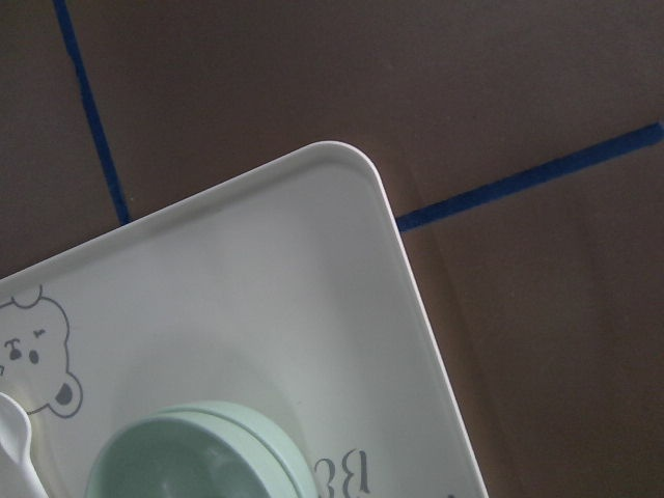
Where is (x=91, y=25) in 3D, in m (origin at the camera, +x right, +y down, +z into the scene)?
(-0.173, -0.159, 0.342)

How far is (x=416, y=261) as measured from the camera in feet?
0.929

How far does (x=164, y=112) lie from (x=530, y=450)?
12.24 inches

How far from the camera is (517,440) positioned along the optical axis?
0.885ft

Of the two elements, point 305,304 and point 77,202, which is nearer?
point 305,304

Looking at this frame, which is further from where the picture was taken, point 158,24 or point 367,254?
point 158,24

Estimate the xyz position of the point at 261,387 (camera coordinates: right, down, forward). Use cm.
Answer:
(-4.6, 9.0, 30.9)

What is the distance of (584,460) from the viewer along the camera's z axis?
0.261 meters

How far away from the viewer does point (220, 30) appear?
0.315 metres

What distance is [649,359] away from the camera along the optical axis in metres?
0.252

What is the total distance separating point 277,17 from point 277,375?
0.747 feet

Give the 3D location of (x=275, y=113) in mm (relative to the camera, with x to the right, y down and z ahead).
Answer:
(-37, -85, 306)

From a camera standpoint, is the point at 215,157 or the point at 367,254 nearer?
the point at 367,254

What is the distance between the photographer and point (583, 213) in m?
0.259

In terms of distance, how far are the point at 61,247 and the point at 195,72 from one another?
6.37 inches

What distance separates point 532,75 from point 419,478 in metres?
0.240

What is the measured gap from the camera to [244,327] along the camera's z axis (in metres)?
0.312

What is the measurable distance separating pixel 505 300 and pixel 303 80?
0.180m

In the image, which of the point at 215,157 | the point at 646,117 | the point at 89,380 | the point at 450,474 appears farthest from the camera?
the point at 89,380

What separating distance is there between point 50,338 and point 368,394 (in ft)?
0.787

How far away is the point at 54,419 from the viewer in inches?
13.90

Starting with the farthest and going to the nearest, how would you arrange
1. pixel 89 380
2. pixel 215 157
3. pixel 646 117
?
pixel 89 380, pixel 215 157, pixel 646 117

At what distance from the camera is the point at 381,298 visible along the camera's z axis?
28.8 cm
